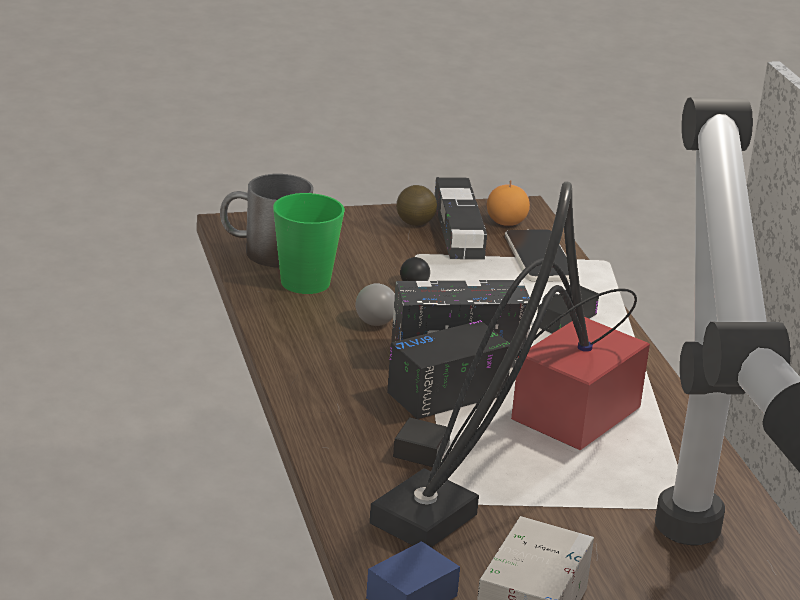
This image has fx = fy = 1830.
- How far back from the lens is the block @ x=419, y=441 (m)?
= 2.01
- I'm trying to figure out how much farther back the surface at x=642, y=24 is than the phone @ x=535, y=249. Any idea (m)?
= 3.37
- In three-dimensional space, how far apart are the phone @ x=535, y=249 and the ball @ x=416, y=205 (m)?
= 0.18
